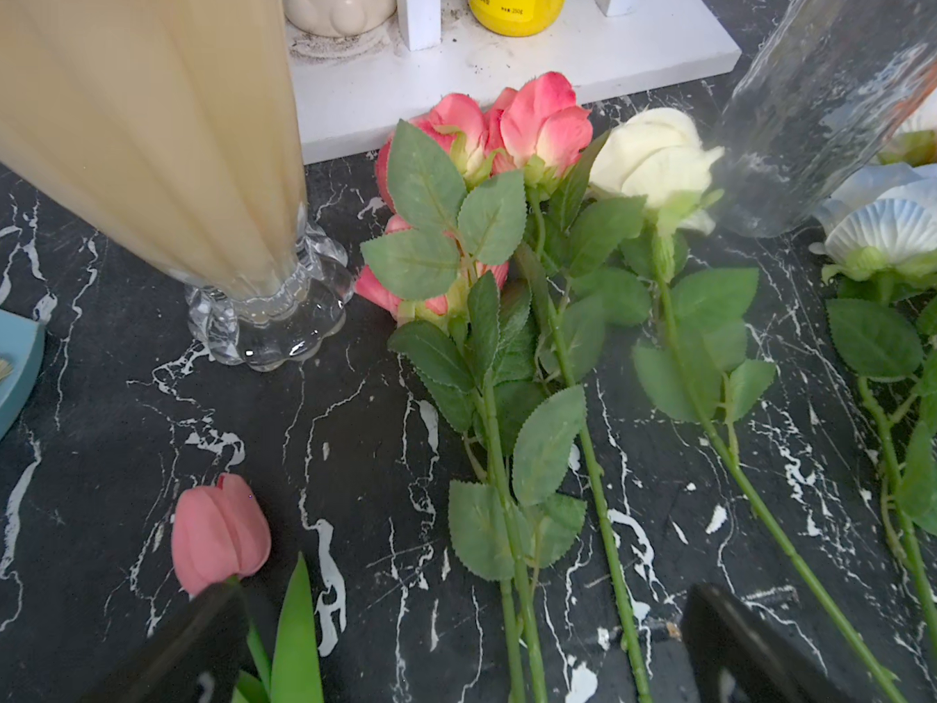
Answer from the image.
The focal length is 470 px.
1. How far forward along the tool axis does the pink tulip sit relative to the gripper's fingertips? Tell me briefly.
About 76 mm, forward only.
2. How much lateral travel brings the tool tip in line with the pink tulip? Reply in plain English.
102 mm to the left to line up with the pink tulip.
